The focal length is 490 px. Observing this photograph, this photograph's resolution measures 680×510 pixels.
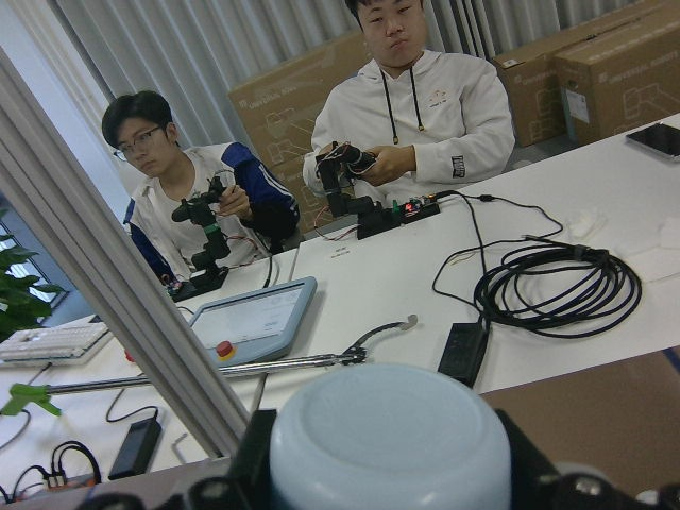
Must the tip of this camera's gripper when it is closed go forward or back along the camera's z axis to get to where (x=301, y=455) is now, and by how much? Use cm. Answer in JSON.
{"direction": "back", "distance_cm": 5.0}

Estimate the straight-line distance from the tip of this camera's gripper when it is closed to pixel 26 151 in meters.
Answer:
0.38

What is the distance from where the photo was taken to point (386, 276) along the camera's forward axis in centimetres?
96.6

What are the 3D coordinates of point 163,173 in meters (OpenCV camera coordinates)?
(-0.511, -0.232, 1.409)

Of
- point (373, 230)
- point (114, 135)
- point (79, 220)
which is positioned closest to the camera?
point (79, 220)

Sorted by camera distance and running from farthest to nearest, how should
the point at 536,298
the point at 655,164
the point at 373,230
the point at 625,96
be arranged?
the point at 625,96 → the point at 373,230 → the point at 655,164 → the point at 536,298

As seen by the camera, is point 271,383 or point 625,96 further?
point 625,96

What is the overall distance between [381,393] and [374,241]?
974mm

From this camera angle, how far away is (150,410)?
882mm

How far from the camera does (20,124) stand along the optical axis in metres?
0.39

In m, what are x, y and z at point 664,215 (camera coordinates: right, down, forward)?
(0.518, -0.064, 0.791)

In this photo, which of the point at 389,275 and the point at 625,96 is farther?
the point at 625,96

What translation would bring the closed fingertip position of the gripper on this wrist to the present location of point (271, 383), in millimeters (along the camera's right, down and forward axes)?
(-130, 156, 665)

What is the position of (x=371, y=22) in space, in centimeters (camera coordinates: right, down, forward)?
(7.4, -58.8, 125.1)

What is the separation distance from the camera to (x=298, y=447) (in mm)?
112

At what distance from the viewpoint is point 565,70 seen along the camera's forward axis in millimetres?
2502

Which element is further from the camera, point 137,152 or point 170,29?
point 170,29

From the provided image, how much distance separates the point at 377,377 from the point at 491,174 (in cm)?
127.3

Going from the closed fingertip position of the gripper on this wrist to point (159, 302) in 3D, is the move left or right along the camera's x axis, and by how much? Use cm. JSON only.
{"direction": "left", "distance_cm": 18.8}

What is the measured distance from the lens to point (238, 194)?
1.32m

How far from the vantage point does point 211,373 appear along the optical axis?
0.52m

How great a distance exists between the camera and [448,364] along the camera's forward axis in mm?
667

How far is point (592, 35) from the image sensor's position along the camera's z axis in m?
2.61

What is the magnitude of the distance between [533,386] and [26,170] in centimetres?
52.2

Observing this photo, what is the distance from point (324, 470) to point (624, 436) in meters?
0.45

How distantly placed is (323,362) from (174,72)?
9.548 feet

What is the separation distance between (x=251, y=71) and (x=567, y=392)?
3.04 meters
